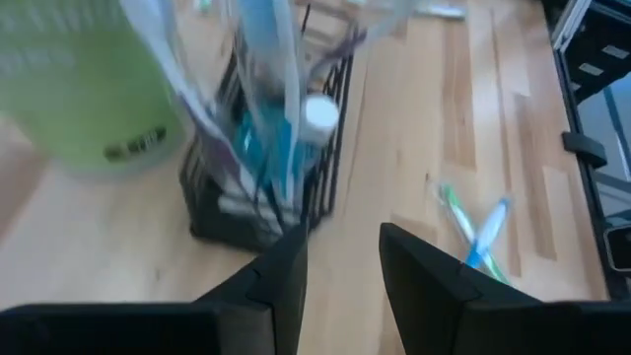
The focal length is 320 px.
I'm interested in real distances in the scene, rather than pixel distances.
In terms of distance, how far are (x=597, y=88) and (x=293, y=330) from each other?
0.793 meters

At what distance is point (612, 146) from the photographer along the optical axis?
172.4 cm

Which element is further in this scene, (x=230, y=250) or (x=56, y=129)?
(x=230, y=250)

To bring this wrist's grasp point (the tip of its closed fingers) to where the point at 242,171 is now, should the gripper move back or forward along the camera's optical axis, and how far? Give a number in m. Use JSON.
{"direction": "forward", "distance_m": 0.059}

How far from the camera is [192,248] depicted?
0.756 ft

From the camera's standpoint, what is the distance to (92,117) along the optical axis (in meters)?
0.171

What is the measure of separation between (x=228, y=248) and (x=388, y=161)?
0.166 m

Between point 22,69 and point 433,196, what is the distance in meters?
0.295

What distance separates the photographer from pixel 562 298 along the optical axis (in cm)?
29.1

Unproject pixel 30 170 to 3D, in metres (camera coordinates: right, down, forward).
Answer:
(-0.204, -0.007, 0.223)

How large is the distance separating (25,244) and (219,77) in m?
0.192

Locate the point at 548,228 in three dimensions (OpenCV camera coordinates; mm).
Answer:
(235, 48, 321)

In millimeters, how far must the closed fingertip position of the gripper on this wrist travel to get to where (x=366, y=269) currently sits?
159

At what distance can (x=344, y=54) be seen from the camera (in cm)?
21.2

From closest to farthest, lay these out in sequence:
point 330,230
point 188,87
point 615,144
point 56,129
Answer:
point 188,87, point 56,129, point 330,230, point 615,144

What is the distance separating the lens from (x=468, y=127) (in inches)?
13.83

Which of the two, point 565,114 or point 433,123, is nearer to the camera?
point 433,123

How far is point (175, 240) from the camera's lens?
230mm

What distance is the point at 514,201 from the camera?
0.324m

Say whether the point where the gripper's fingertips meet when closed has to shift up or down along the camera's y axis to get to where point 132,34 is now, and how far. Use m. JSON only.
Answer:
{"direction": "up", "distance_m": 0.086}

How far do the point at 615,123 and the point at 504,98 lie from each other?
2.077 m

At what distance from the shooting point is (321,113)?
17.9 cm

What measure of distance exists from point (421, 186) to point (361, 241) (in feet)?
0.279

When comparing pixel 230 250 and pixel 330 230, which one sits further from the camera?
pixel 330 230

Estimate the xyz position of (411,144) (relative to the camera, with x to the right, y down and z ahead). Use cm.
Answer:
(9.5, -3.6, 32.1)

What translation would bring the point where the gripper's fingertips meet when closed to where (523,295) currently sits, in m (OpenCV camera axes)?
(0.030, 0.003, -0.048)

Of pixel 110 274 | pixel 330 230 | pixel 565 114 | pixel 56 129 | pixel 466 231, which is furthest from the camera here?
pixel 565 114
